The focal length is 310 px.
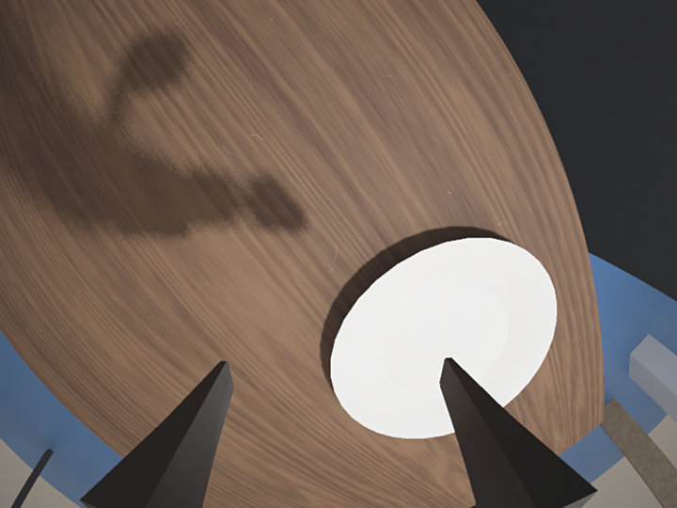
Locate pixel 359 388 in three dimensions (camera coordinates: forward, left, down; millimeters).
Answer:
(267, -19, 122)

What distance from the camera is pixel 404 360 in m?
0.272

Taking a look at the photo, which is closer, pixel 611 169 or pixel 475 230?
pixel 475 230

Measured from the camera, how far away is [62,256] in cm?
22.3

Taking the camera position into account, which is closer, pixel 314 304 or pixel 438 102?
pixel 438 102

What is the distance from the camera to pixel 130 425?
11.77 inches

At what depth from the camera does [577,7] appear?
294 millimetres

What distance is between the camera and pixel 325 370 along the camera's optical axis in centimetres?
27.5

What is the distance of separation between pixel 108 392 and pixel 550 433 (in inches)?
24.40

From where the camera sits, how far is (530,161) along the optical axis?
22.2 centimetres

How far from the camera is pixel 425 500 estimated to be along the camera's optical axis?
386 mm

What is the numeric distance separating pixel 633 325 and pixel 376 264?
2229mm

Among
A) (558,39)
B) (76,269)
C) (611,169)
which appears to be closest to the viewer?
(76,269)

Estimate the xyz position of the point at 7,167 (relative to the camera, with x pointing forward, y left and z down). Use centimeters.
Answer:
(18.7, 34.5, -9.0)

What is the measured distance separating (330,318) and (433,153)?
15.4cm

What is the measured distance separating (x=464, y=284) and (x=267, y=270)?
0.162 meters

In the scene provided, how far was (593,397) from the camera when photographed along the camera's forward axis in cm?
34.1
